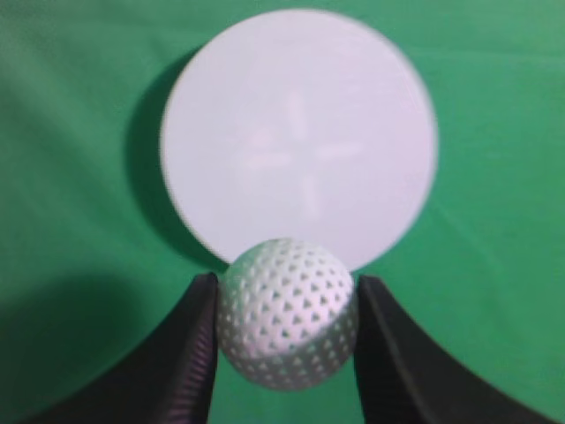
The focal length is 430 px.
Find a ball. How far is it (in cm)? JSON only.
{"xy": [287, 321], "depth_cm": 10.2}
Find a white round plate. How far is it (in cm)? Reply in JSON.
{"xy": [298, 132], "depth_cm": 19.2}
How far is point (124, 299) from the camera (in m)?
0.22
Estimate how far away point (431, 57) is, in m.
0.19
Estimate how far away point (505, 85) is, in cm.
19.3
